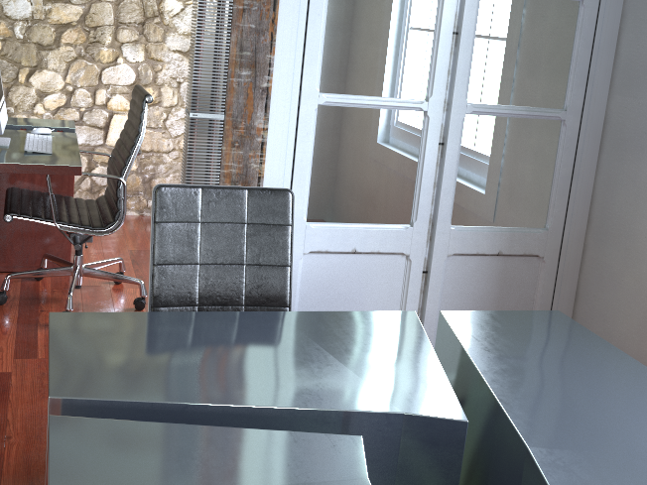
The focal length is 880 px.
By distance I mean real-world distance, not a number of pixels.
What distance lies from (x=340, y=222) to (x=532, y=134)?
0.78 metres

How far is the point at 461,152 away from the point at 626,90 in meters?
0.63

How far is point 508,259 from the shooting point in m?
3.34

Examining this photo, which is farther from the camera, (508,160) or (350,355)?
(508,160)

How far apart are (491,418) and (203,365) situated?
648 mm

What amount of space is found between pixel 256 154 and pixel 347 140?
0.33 meters

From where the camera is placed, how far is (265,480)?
60.3 inches

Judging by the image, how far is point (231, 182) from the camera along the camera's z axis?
2.92 metres

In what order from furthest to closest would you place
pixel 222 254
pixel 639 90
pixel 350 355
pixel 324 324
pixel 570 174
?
pixel 570 174 → pixel 639 90 → pixel 222 254 → pixel 324 324 → pixel 350 355

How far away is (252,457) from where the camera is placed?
5.26 feet

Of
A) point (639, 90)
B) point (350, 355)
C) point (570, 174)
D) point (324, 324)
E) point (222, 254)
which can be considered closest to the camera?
point (350, 355)

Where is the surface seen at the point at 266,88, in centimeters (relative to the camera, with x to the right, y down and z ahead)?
(-19, -51, 286)

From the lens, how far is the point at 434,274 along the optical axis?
324cm

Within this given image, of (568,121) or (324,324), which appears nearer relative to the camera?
(324,324)

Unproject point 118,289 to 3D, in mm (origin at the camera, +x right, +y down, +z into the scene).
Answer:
(-1027, 233, 4392)

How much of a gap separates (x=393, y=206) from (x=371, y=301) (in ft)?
1.17

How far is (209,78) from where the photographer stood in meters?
2.78

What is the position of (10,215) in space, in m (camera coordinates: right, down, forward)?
(-1.34, -0.11, 3.73)

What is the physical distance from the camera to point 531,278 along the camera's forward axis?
3.39 metres

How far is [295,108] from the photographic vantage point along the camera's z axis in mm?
2915

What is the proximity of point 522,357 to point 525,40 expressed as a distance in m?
1.36

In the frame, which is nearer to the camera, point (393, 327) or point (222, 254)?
point (393, 327)

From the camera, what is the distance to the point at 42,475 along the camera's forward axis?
269cm
